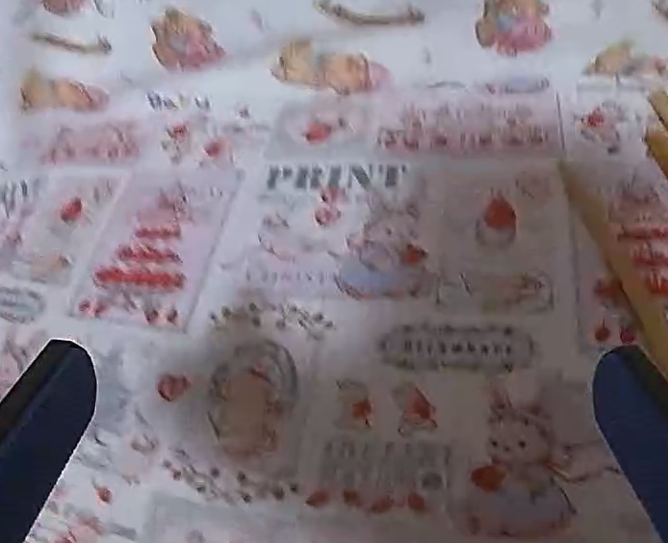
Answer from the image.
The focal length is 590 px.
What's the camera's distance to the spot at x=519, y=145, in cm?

The camera is 20.4 centimeters from the spot at x=519, y=145.

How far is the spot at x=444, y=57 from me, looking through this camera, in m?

Estimated at 0.220 meters.

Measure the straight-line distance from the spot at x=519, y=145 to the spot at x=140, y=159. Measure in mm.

They're about 159 millimeters apart.

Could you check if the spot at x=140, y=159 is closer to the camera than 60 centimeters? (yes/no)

yes

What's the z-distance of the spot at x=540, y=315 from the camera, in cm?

16.4 centimeters.

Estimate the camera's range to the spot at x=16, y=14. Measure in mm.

Roughly 210 millimeters.

